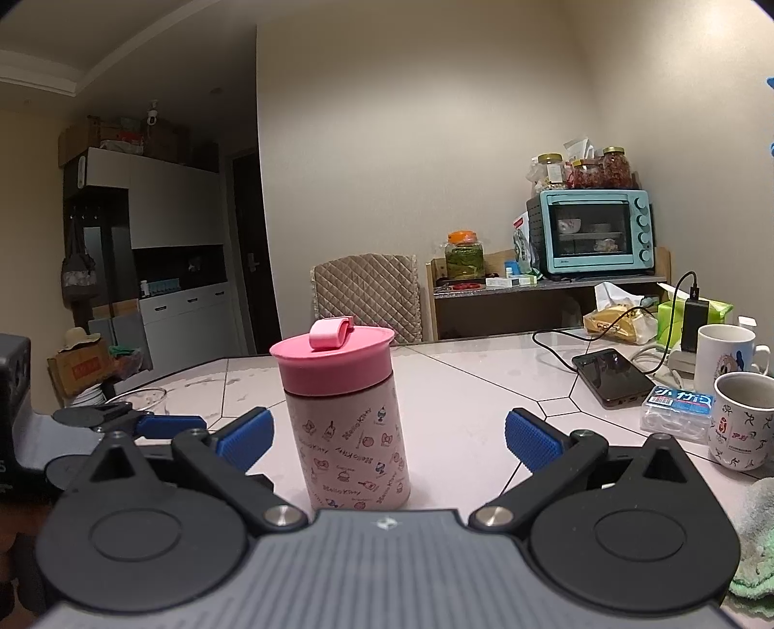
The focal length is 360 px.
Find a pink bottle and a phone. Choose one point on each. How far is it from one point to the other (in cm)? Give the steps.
Pink bottle: at (334, 370), depth ≈ 22.4 cm
Phone: at (617, 383), depth ≈ 37.7 cm
Gap in the image plane ≈ 31.8 cm
Depth gap = 37.7 - 22.4 = 15.3 cm
Distance = √(gap in the image plane² + depth gap²) = √(31.8² + 15.3²) = 35.3 cm
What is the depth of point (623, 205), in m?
1.02
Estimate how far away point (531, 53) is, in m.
1.18
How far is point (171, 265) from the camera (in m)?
2.59
